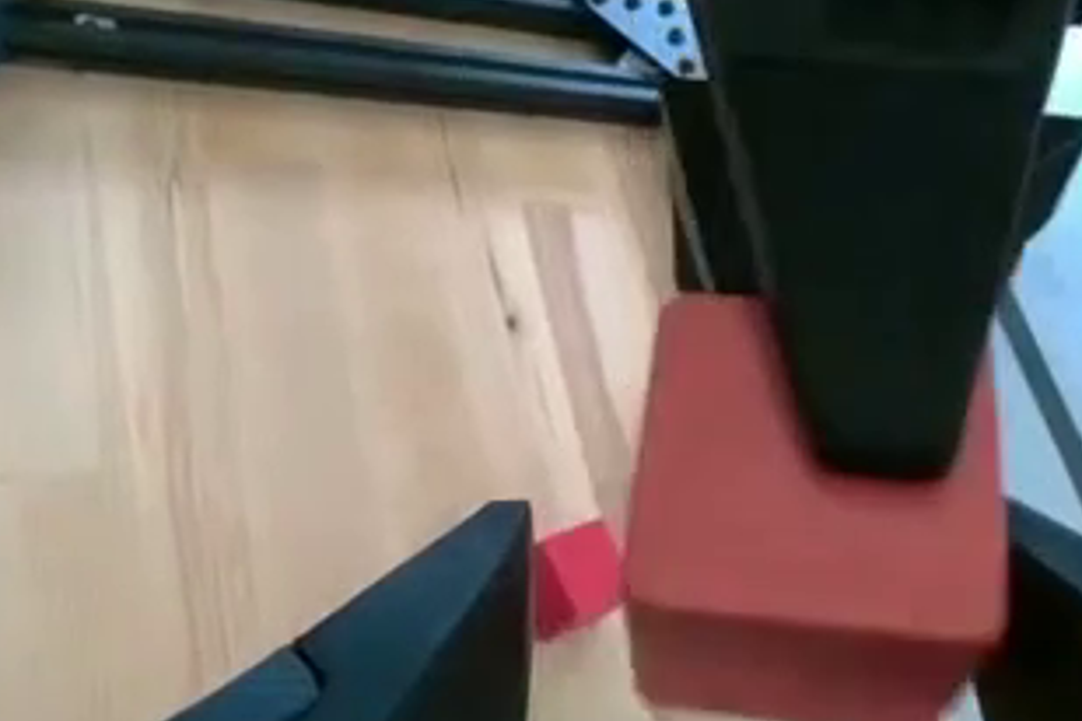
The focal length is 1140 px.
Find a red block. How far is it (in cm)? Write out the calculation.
Pixel: (814, 575)
Edges: (635, 492), (1003, 544)
Apparent size = sqrt((1003 - 635)^2 + (544 - 492)^2) = 372 px
Real size ≈ 3.0 cm
Depth = focal length * real size / apparent size = 1140 * 3.0 / 372 = 9.2 cm
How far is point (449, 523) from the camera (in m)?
0.424
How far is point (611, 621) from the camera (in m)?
0.431
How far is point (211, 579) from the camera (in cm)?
37.5
